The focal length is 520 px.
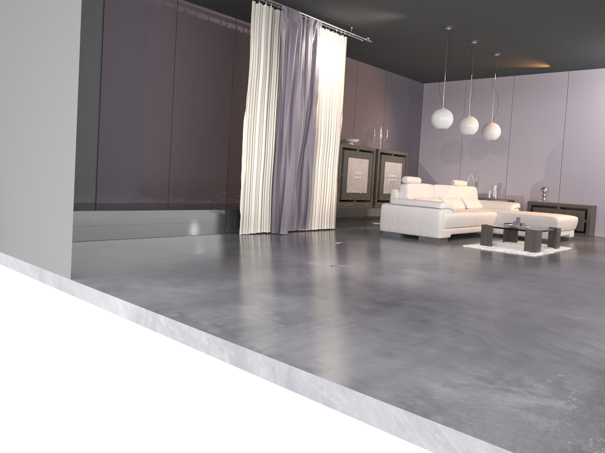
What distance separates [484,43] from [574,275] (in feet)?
15.1

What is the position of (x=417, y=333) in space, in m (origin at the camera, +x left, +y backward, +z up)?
(-0.58, -2.63, -0.67)

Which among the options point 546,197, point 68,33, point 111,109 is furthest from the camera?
point 546,197

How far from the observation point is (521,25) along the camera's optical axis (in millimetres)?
7152

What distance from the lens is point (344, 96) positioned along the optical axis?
31.5ft

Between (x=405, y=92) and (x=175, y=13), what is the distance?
5.77m

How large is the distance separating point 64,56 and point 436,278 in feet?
10.5

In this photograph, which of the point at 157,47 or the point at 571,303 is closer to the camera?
the point at 571,303

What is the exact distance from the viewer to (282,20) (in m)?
6.47

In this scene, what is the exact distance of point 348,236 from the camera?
694 centimetres

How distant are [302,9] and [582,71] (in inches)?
224

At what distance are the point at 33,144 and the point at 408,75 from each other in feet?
27.8

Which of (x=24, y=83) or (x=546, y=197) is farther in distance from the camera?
(x=546, y=197)

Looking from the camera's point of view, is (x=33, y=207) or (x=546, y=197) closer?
(x=33, y=207)

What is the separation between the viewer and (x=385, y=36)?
8.10m

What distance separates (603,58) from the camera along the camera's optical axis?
8600 millimetres

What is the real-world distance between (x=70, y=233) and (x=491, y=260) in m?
4.08

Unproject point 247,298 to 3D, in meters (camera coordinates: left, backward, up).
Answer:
(0.33, -3.17, -0.59)

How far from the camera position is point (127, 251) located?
4661 mm

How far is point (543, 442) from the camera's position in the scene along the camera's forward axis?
157 centimetres

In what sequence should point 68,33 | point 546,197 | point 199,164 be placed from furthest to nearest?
point 546,197 → point 199,164 → point 68,33

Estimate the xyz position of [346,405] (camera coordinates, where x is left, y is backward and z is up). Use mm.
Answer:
(-159, -1894, -743)

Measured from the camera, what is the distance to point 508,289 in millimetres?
3917
